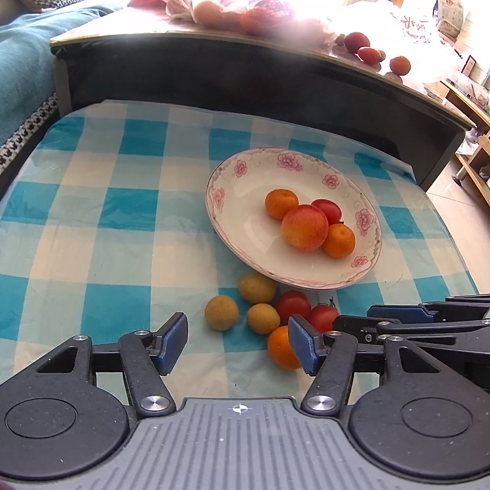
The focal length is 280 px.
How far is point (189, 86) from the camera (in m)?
0.298
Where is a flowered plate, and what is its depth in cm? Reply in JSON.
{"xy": [239, 184], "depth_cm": 29.6}
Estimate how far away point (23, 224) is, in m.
0.214
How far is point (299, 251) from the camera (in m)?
0.270
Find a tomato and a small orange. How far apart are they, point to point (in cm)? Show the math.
Tomato: at (291, 302), depth: about 22.0 cm
Small orange: at (281, 352), depth: about 19.4 cm
Gap in the image plane: about 3.5 cm
Depth gap = 22.0 - 19.4 = 2.6 cm
Total distance = sqrt(gap in the image plane^2 + depth gap^2) = sqrt(3.5^2 + 2.6^2) = 4.4 cm
